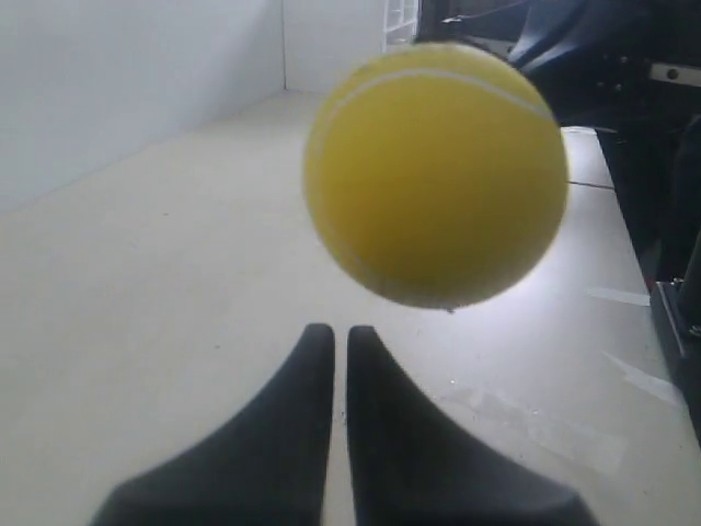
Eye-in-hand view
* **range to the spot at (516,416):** 36.7 cm
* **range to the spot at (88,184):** 70.9 cm
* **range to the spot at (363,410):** 8.3 cm
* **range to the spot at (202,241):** 57.8 cm
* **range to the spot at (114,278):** 50.9 cm
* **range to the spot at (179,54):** 86.6 cm
